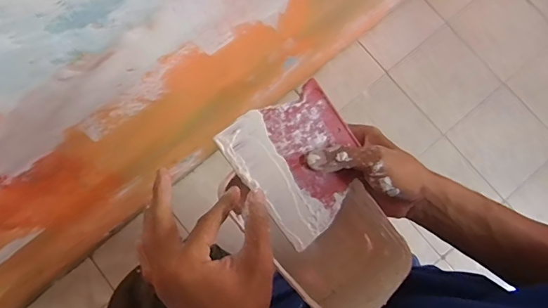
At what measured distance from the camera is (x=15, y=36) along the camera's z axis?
40.3cm

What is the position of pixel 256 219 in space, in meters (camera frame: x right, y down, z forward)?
(-0.013, 0.049, 0.310)

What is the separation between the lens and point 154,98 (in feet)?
2.355

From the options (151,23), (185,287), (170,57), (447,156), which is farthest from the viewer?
(447,156)

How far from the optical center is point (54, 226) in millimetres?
1036

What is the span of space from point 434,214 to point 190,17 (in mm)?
422

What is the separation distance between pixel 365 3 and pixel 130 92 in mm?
823

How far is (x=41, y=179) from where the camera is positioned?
67.8 centimetres

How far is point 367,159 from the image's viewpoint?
0.354m

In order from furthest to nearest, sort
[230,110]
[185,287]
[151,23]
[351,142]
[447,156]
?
[447,156] > [230,110] > [151,23] > [351,142] > [185,287]

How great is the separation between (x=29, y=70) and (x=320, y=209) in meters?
0.353

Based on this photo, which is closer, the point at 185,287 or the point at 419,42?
the point at 185,287

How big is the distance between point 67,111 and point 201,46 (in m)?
0.234

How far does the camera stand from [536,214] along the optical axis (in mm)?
1424

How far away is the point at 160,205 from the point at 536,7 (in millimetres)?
1726

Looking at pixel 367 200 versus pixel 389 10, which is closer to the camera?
pixel 367 200

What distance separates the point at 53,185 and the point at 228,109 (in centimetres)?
54.6

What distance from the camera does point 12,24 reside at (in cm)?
39.0

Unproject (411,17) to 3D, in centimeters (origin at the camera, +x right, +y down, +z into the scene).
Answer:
(50.6, -50.4, 151.8)

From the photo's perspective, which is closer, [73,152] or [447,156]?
[73,152]

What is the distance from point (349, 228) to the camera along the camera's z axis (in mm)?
450

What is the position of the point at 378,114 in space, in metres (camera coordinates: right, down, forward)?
(0.372, -0.142, 1.470)

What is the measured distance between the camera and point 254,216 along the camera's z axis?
31.0cm
